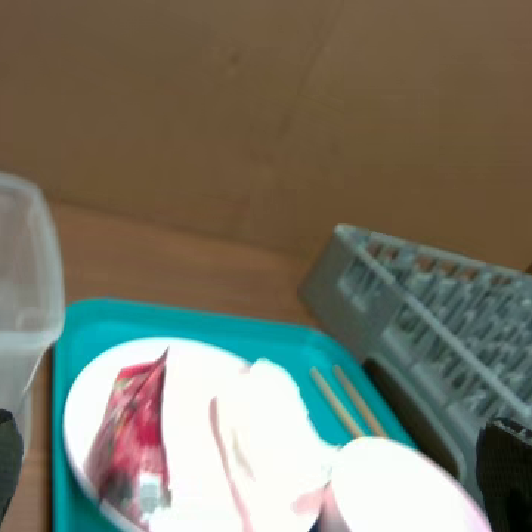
(1) If the gripper needs to reach the red crinkled wrapper, does it go left or right from the camera's viewpoint?
Solution: left
(2) If the gripper moved sideways into the red crinkled wrapper, which side of the gripper, left or right, would lead into the contact, as the camera sees it?
Solution: left
(3) Mirror this picture across its vertical midline: is the teal tray seen at column 107, row 322 now left or right of centre?
Solution: right
